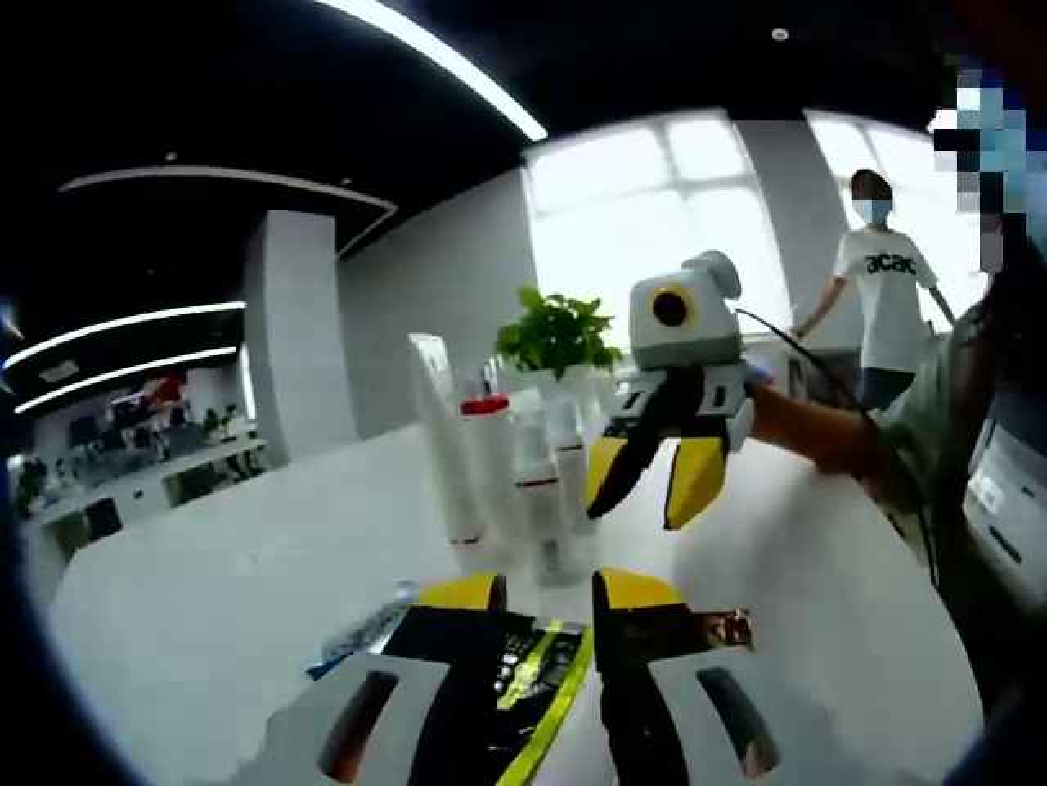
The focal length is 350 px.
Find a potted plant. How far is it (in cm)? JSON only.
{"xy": [553, 343], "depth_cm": 93.3}
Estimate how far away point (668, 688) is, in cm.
4.8
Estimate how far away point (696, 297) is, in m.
0.179
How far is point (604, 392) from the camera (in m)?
0.965
